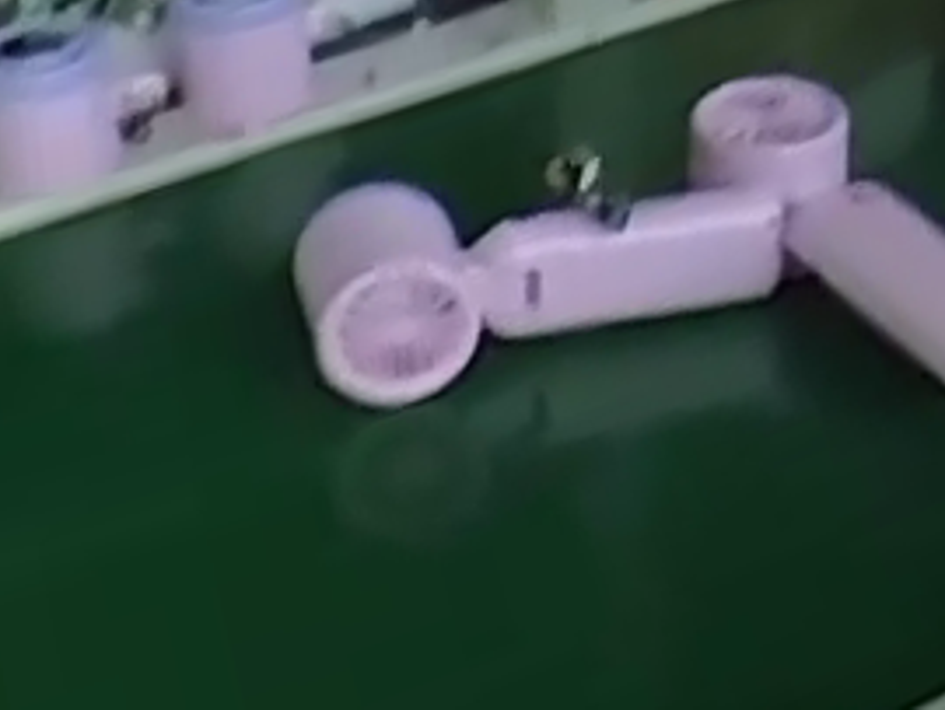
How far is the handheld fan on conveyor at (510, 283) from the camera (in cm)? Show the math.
Endpoints: (306, 328), (782, 201)
Real span ≈ 17.3 cm
Span in the image = √((782 - 306)² + (328 - 201)²) = 493 px
Focal length ≈ 2060 px
Depth = focal length · real span / span in the image = 2060 · 17.3 / 493 = 72.3 cm
